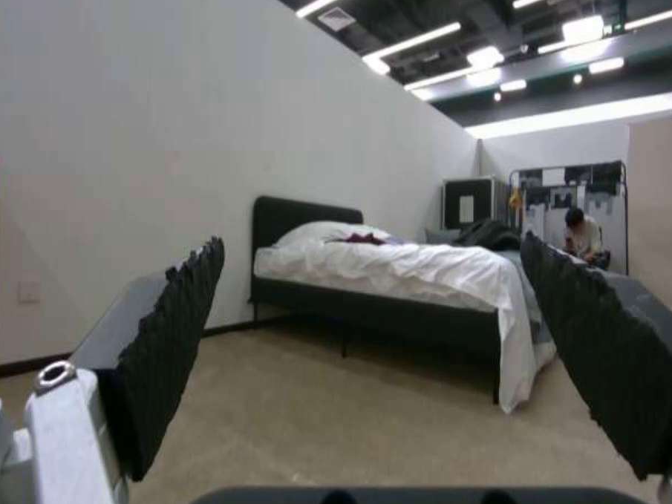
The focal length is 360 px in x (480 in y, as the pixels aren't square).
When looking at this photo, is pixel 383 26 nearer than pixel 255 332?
No

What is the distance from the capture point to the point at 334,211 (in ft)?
11.317

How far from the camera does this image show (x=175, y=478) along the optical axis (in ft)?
3.694

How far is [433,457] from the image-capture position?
4.072 feet

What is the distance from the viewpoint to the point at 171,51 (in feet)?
7.792

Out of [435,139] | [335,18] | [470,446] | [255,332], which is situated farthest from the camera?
[335,18]

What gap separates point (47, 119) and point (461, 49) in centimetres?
703.6

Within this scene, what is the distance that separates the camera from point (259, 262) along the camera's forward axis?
9.132 ft

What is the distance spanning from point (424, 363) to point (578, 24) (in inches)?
262.45

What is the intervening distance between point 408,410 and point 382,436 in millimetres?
250

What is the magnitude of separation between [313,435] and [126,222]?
1582mm

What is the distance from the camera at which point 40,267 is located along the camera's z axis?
6.260ft

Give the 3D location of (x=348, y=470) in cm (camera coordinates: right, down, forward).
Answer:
(4.2, 53.3, 116.7)

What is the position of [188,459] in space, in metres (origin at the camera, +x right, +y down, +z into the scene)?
(-0.496, 0.525, 1.215)

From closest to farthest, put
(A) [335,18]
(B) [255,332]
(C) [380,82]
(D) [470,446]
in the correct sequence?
(D) [470,446]
(B) [255,332]
(C) [380,82]
(A) [335,18]

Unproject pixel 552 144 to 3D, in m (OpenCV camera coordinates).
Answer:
(3.325, -1.244, 5.435)

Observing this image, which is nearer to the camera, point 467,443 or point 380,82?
point 467,443

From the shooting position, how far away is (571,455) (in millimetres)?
1259

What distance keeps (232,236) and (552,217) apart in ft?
13.258

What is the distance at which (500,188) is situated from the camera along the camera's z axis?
4.904m

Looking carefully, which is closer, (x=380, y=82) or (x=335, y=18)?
(x=380, y=82)

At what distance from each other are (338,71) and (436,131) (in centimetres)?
204.6

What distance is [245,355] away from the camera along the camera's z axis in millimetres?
2237
